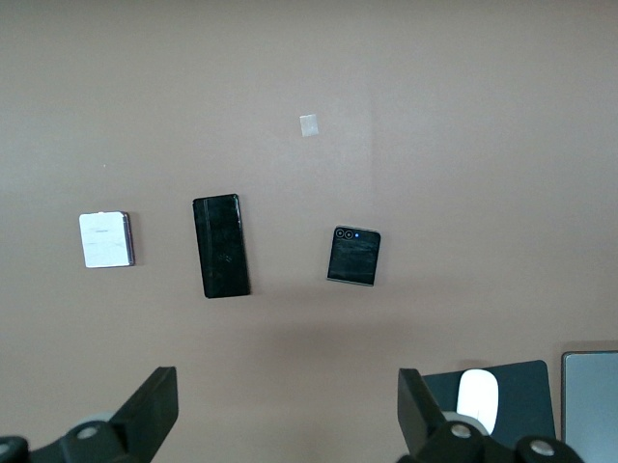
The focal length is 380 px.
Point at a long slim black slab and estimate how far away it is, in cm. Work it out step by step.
Position in the image: (221, 247)
Edges: (214, 197), (228, 296)
Span in pixels = √((228 − 214)² + (296 − 197)²) = 100 px
Real span ≈ 15.5 cm
Depth = focal length × real span ÷ span in pixels = 380 × 15.5 ÷ 100 = 58.9 cm
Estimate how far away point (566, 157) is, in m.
0.534
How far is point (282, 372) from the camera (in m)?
0.594
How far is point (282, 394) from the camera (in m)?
0.598
